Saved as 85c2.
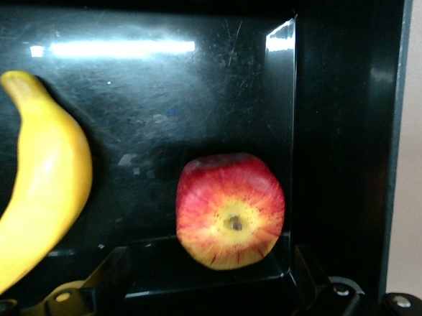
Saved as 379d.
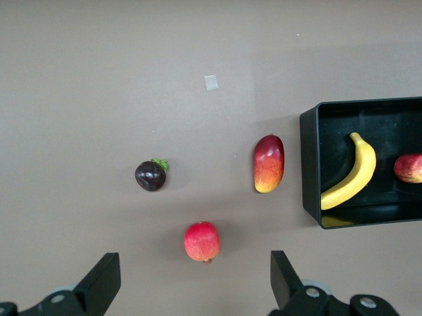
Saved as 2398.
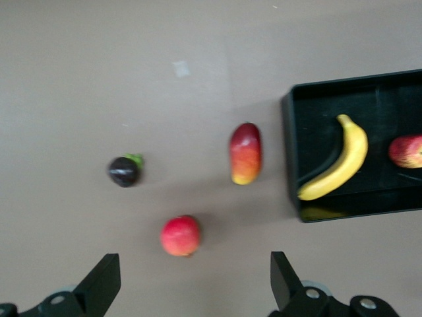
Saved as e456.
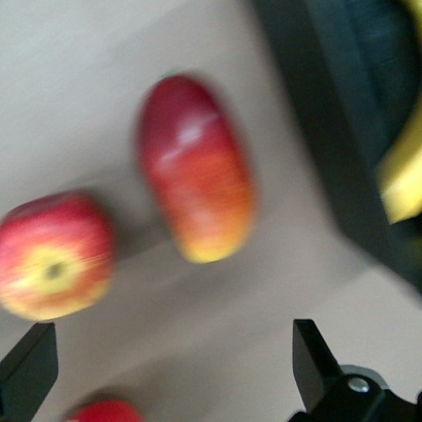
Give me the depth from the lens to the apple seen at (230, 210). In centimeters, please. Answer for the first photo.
Close to 15.5 centimeters.
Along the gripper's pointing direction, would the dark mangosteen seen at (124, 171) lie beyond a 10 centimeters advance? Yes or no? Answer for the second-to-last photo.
Yes
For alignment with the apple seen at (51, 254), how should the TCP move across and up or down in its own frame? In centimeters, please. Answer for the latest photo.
Move 6.8 centimeters to the left and 1.9 centimeters up to align with the apple seen at (51, 254).
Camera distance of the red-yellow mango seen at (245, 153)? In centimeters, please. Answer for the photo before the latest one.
47.9 centimeters, roughly.
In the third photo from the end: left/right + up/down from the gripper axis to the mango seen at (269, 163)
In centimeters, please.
12.3 centimeters to the right and 2.6 centimeters up in the gripper frame.
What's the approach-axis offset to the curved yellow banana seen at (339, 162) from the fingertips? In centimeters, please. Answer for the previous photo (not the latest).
35.9 centimeters forward.
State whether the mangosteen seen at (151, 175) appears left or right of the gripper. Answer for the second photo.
Left for the mangosteen seen at (151, 175).
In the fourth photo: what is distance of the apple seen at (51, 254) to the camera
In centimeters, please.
20.8 centimeters, roughly.
